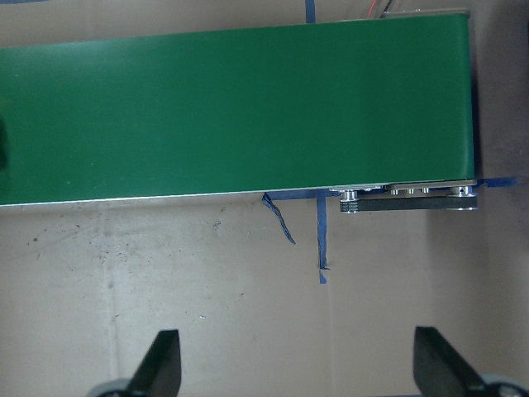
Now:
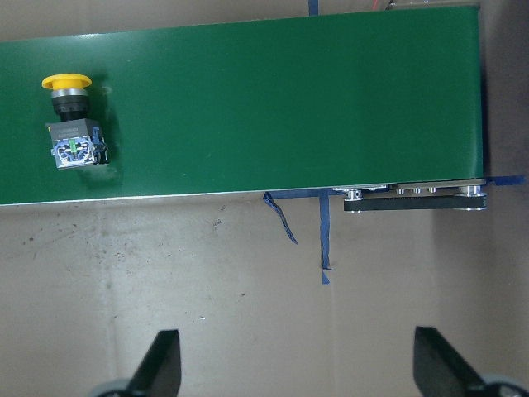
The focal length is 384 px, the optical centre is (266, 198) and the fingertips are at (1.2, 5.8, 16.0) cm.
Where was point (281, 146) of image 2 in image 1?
[280, 147]
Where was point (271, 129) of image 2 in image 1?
[270, 131]
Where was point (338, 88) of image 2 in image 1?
[336, 93]
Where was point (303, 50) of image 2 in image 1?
[301, 55]
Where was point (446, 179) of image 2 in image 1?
[439, 179]
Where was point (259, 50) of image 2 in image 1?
[259, 56]
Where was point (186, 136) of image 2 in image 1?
[187, 139]
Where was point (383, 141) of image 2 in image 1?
[378, 143]
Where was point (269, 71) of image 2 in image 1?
[269, 76]
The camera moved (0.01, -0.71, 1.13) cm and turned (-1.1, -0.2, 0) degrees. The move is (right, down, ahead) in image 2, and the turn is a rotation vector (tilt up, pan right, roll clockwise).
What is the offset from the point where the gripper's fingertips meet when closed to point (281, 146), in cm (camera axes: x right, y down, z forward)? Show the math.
In image 1: (280, 147)
Lens distortion: small
Without the rotation = (280, 147) rotated by (1.1, 0.2, 0) degrees = (281, 139)
Disparity in y = 139 - 146 = -7 px, too small to triangulate
Depth: about 34.4 cm
Right of the camera = (x - centre x) * depth / focal length = (281 - 266) * 34.4 / 384 = 1.3 cm
Down from the camera = (y - centre y) * depth / focal length = (146 - 198) * 34.4 / 384 = -4.7 cm
Offset = (right, down, depth) - fingertips = (1.3, -4.7, 34.4) - (1.2, 5.8, 16.0) = (0.1, -10.5, 18.4) cm
Between the fingers? no
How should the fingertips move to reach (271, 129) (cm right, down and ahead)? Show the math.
In image 1: (270, 131)
Lens distortion: small
Without the rotation = (270, 131) rotated by (1.1, 0.2, 0) degrees = (271, 123)
Disparity in y = 123 - 129 = -6 px, too small to triangulate
Depth: about 34.4 cm
Right of the camera = (x - centre x) * depth / focal length = (271 - 266) * 34.4 / 384 = 0.4 cm
Down from the camera = (y - centre y) * depth / focal length = (129 - 198) * 34.4 / 384 = -6.2 cm
Offset = (right, down, depth) - fingertips = (0.4, -6.2, 34.4) - (1.2, 5.8, 16.0) = (-0.8, -12.0, 18.4) cm
Between the fingers? no
